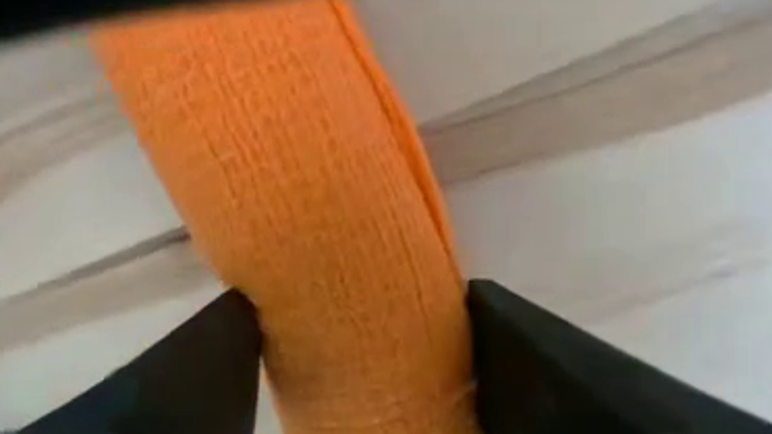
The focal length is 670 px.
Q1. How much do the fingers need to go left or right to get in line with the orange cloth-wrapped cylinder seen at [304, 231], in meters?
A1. Left by 0.011m

